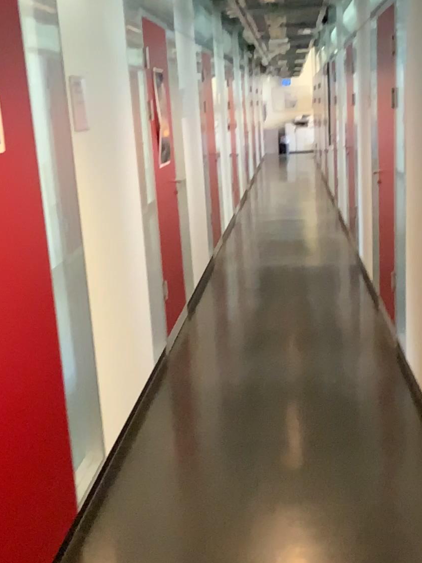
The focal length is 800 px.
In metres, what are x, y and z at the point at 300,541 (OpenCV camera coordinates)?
(0.33, 0.95, 2.87)

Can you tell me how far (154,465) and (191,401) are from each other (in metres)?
0.81

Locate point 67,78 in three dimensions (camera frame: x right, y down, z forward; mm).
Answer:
(-593, -845, 3394)

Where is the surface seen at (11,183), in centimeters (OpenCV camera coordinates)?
(-61, -30, 251)

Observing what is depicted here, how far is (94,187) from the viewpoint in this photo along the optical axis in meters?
3.67

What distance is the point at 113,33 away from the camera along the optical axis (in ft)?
13.1

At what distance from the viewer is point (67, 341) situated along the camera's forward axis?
3.12 meters

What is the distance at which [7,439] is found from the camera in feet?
7.93

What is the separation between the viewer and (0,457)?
235cm

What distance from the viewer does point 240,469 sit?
3.49 metres

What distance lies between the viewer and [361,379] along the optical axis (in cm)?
452

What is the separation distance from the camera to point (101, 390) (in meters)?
3.59

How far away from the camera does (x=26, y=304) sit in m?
2.67
